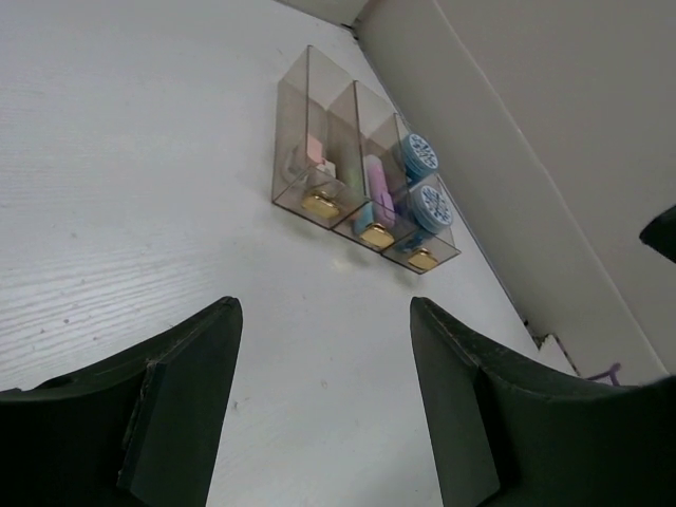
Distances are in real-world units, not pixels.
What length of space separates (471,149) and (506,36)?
196 mm

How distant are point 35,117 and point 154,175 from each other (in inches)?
3.45

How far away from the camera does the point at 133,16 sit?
1.364 feet

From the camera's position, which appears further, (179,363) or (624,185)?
(624,185)

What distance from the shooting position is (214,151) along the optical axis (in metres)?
0.405

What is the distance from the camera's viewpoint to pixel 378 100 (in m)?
0.583

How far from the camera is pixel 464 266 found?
66.3 cm

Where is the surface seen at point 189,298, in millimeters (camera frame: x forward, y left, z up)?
(314, 115, -30)

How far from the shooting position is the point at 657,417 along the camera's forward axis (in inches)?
1.49

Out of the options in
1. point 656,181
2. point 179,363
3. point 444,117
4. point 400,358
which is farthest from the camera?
point 444,117

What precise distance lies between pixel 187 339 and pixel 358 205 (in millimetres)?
347

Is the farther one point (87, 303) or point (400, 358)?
point (400, 358)

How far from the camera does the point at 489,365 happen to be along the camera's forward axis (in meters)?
0.083

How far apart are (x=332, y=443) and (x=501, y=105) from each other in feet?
2.148

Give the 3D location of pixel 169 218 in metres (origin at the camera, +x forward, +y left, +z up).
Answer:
(0.335, 0.139, 0.034)

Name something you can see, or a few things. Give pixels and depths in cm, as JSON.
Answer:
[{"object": "tray", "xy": [359, 180], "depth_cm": 45.8}]

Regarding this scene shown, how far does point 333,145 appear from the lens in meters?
0.540

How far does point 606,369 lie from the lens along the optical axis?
0.717 metres
